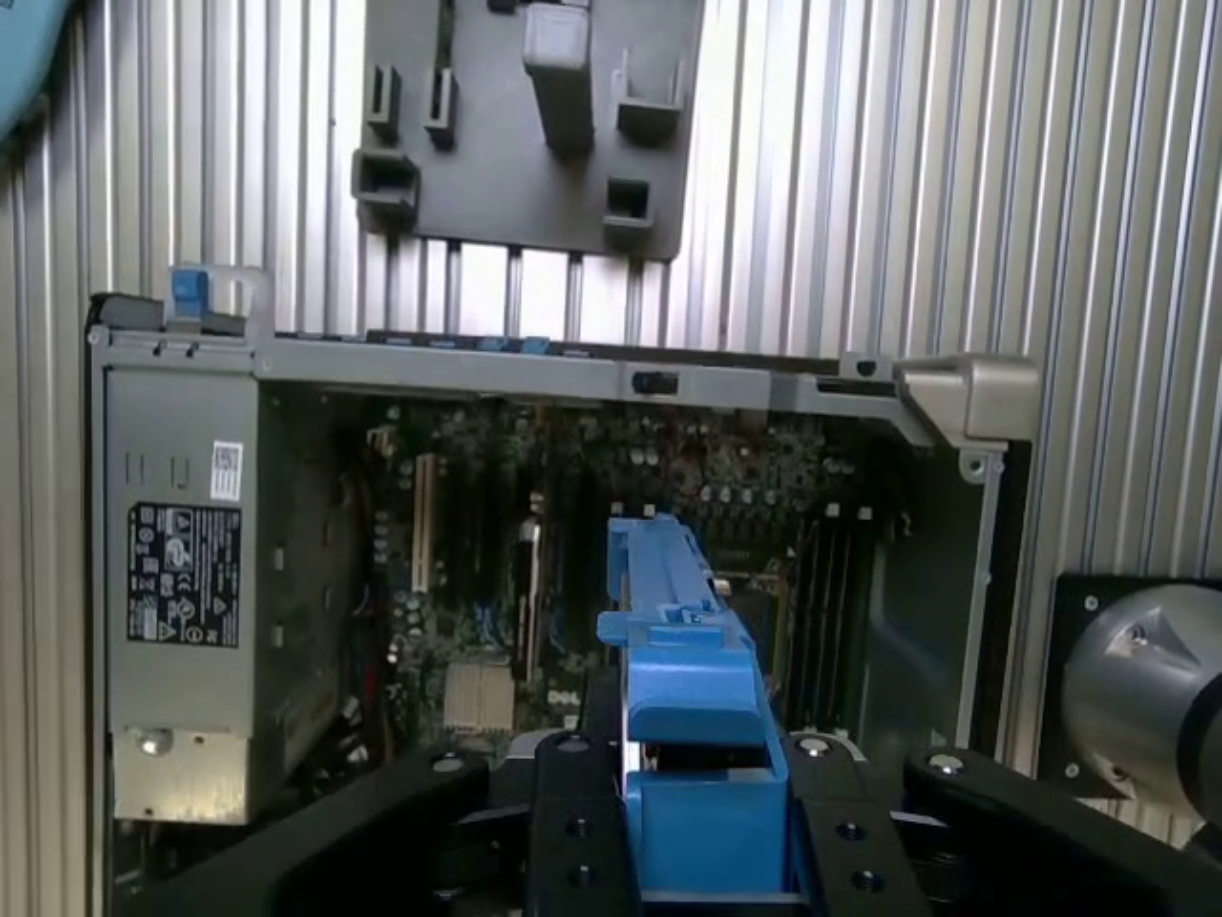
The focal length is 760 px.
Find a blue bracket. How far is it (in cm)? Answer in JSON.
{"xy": [707, 830], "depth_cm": 10.6}
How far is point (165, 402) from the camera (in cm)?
32.8
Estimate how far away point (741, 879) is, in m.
0.106
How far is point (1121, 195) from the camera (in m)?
0.491
